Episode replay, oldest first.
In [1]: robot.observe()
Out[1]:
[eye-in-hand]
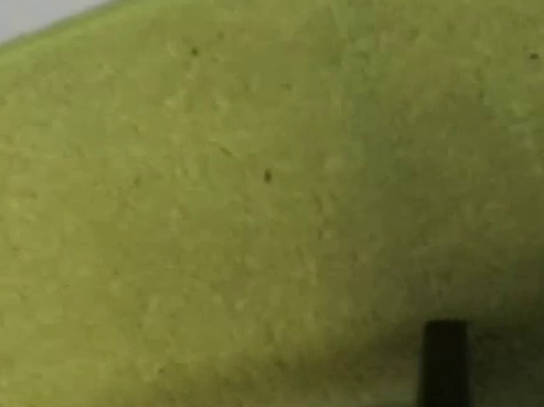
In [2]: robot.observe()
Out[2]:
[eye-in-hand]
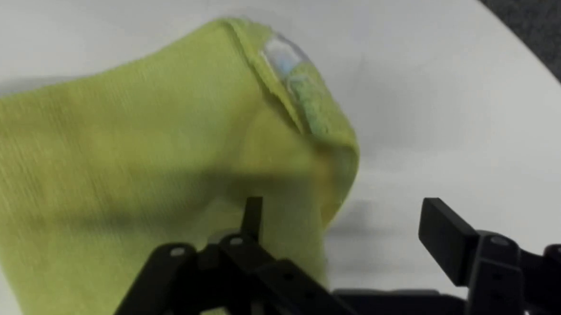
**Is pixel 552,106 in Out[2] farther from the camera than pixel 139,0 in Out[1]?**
yes

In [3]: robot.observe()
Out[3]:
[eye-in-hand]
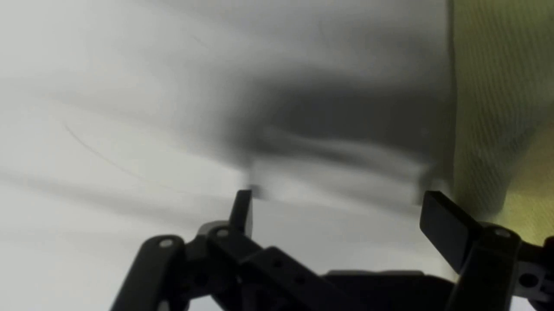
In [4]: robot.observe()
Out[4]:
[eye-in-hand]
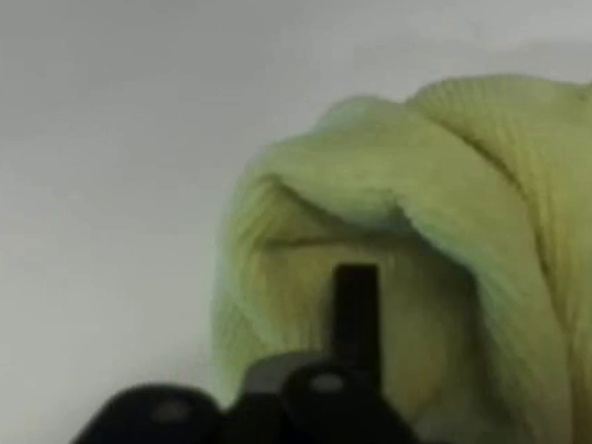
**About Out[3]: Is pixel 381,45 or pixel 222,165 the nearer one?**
pixel 381,45

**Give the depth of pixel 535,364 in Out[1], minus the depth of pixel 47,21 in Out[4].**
-4.2 cm

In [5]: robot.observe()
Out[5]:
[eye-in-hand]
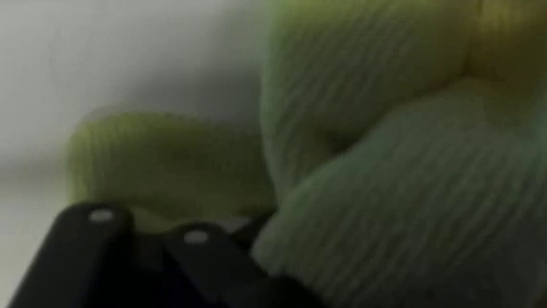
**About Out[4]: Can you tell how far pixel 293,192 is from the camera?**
16.7 cm

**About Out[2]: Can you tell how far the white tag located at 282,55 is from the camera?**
18.4 cm

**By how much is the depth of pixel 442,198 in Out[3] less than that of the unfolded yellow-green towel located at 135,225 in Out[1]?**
3.6 cm

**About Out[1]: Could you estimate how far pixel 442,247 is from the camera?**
16.6 cm

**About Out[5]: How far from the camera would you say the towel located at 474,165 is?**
10.8 cm

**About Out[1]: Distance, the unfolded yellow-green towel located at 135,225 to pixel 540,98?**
7.6 cm

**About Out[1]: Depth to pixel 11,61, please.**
18.8 cm

